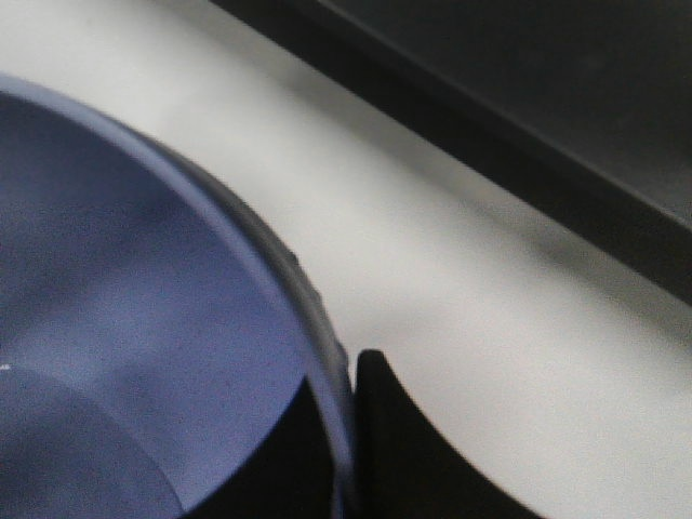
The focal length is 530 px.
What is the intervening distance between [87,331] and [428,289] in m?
0.182

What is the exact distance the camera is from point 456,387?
1.060 ft

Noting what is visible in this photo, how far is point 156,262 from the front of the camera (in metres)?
0.152

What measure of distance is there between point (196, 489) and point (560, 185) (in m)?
0.144

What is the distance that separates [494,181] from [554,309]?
116mm

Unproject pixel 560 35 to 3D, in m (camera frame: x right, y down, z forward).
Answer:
(0.069, -0.070, 0.176)

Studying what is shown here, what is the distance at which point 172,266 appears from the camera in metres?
0.151

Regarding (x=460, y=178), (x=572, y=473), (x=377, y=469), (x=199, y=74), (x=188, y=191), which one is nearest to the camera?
(x=377, y=469)

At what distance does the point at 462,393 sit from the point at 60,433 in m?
0.228

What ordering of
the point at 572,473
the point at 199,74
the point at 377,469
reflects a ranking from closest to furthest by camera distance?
the point at 377,469 < the point at 199,74 < the point at 572,473

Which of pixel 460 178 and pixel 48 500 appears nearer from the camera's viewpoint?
pixel 48 500

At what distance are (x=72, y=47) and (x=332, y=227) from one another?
0.175 meters

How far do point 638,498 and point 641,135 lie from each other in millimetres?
243

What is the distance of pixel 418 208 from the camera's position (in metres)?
0.273

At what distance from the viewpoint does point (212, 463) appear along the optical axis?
0.482 ft

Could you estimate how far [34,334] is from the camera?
16.4 cm

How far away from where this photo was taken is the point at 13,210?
0.489 feet

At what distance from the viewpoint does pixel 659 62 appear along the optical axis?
17.4 centimetres

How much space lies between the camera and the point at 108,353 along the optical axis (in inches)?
6.31

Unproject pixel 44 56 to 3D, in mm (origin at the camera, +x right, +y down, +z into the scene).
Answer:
(-176, -110, 307)

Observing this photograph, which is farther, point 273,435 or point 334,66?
point 334,66

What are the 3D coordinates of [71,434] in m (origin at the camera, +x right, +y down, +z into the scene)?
(-0.082, 0.055, 0.157)
